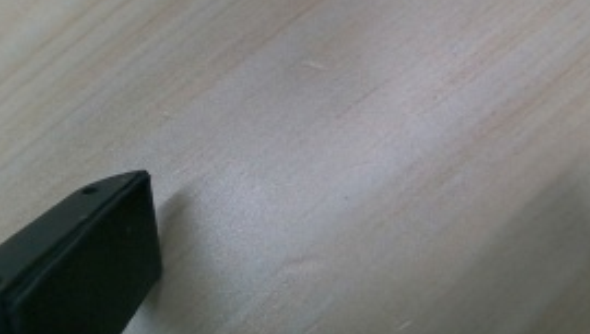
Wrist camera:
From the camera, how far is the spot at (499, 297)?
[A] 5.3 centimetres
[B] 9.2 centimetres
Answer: B
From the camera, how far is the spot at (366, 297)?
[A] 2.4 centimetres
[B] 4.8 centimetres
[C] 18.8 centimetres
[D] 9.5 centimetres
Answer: D
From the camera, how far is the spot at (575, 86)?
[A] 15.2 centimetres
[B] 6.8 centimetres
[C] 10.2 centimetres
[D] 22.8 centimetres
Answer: C
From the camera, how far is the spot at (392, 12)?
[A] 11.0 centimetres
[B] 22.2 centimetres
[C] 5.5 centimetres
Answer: A
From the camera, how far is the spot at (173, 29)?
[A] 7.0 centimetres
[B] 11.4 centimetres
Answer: B
